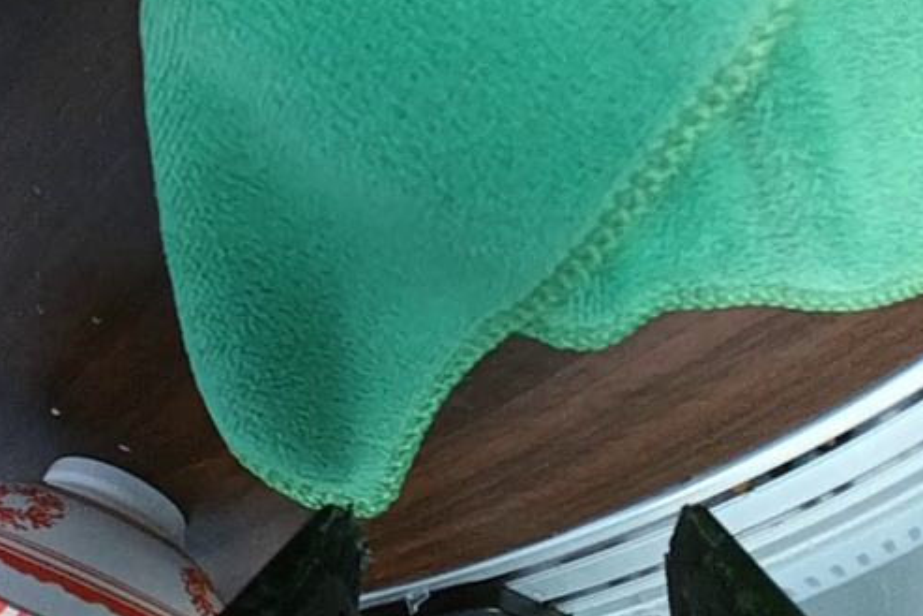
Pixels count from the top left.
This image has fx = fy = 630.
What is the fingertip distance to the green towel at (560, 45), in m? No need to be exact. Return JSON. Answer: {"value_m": 0.08}
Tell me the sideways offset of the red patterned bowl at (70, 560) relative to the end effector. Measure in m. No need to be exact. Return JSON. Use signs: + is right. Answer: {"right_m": -0.10}
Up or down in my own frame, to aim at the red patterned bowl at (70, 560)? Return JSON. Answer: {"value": "down"}
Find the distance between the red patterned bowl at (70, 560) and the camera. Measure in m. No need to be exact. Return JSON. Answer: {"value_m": 0.10}
